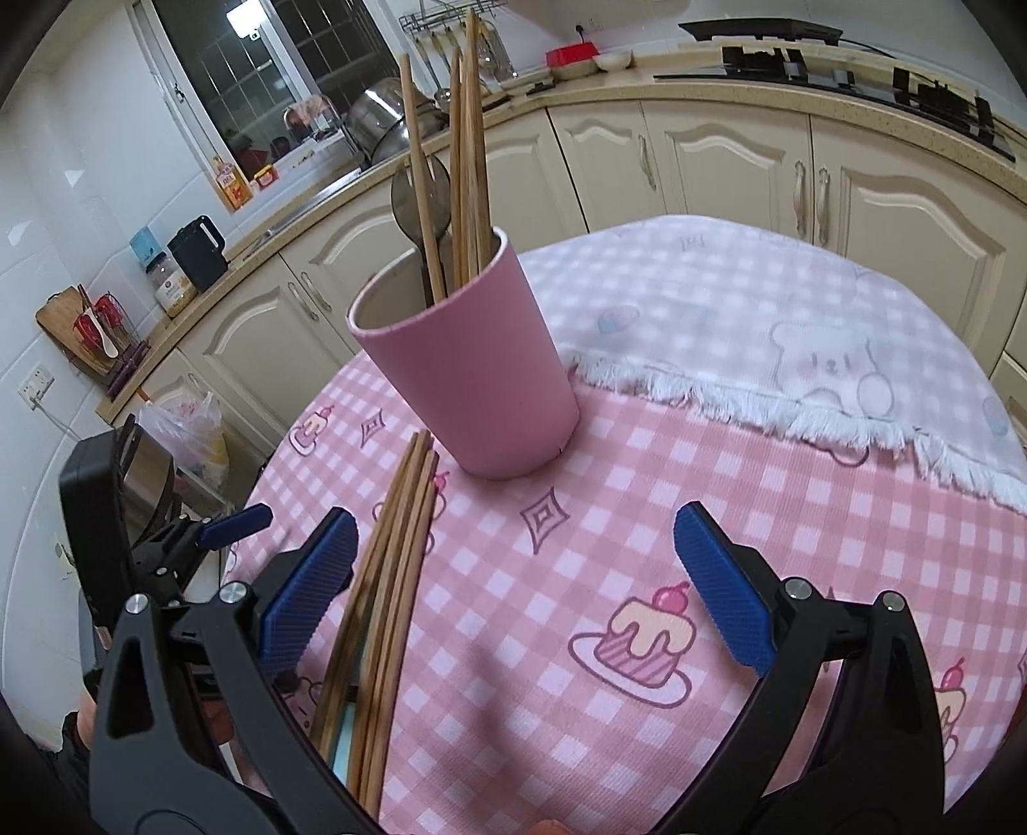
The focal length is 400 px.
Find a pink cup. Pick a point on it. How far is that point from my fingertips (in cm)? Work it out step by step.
Where the fingertips would meet: pixel (520, 505), depth: about 12.9 cm
Pink cup: pixel (475, 363), depth: about 15.8 cm
Ahead = object depth - fingertip depth = 15.8 - 12.9 = 2.9 cm
Right of the fingertips: about -1.8 cm
Down from the fingertips: about -4.9 cm
Distance = sqrt(ahead^2 + right^2 + down^2) = sqrt(2.9^2 + (-1.8)^2 + (-4.9)^2) = 6.0 cm
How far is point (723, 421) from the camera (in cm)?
18.4
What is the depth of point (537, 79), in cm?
116.6
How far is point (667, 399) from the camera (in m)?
0.204
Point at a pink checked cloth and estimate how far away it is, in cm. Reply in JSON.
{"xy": [511, 731], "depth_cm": 12.1}
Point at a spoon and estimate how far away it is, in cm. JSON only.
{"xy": [404, 201], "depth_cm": 18.1}
